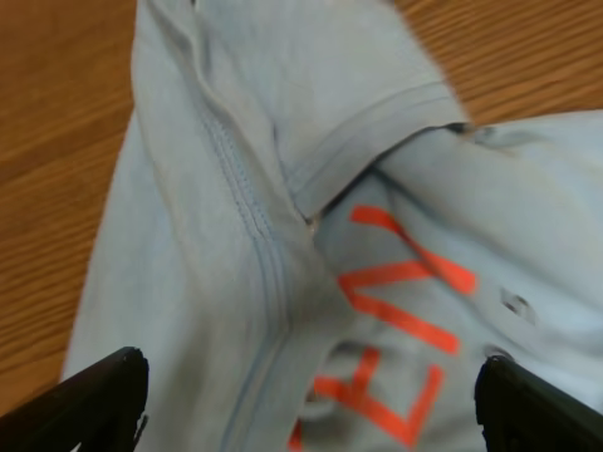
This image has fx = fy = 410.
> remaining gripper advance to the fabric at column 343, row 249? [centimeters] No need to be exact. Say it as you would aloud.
seven centimetres
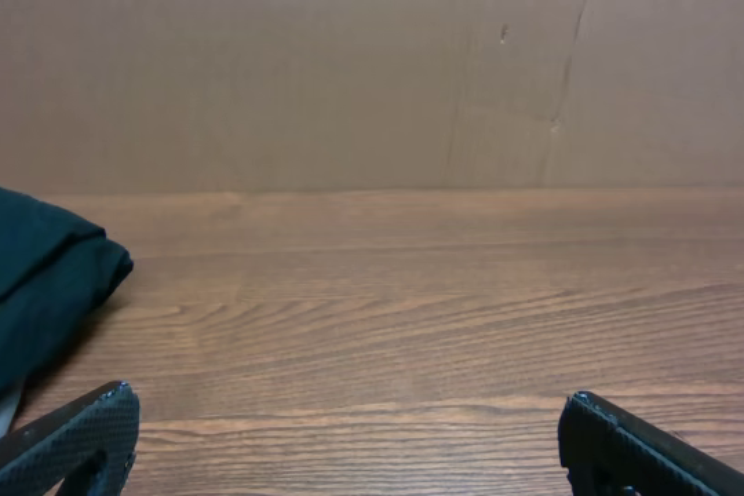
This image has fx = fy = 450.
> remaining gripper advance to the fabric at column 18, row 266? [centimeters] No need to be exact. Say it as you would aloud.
nineteen centimetres
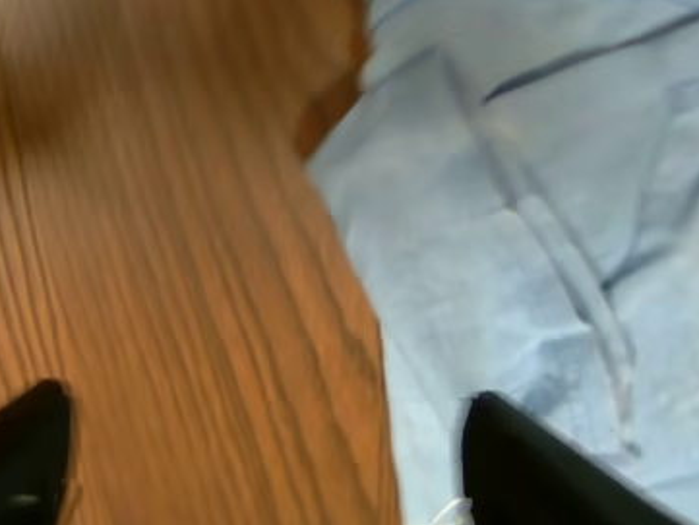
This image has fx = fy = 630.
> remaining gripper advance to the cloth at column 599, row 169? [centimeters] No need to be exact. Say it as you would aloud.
eleven centimetres
